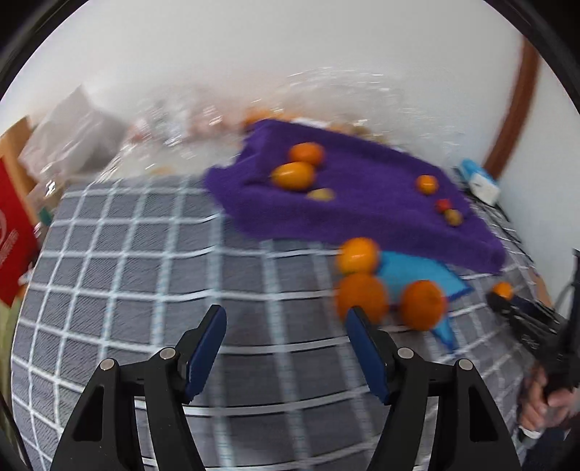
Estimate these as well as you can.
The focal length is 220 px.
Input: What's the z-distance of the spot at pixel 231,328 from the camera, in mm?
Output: 137 millimetres.
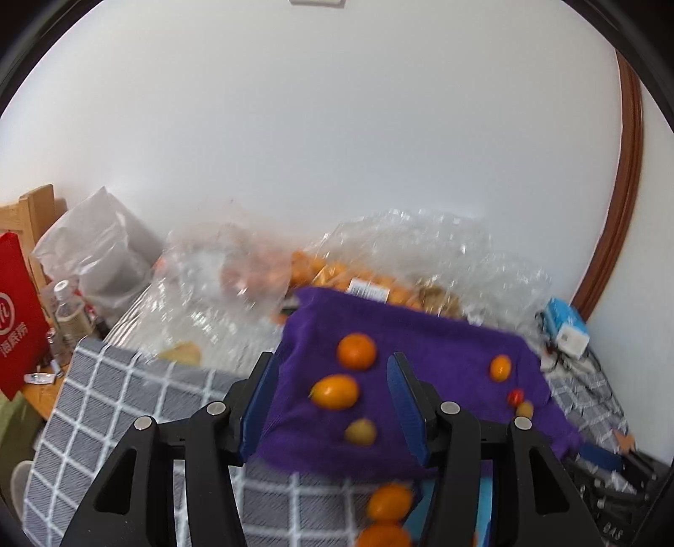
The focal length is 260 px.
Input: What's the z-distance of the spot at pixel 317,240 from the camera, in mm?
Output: 432 millimetres.
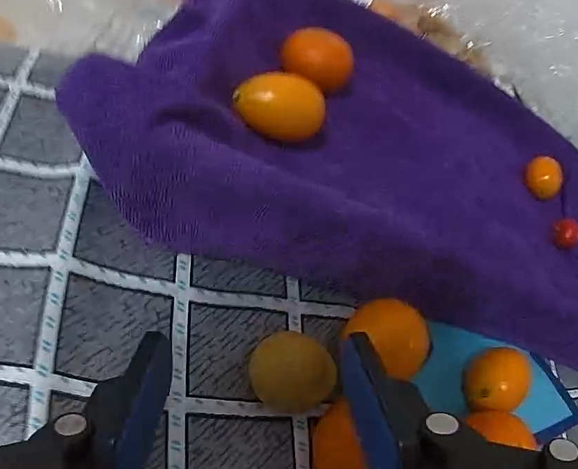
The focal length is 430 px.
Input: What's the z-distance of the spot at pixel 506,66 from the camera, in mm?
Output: 335 millimetres.
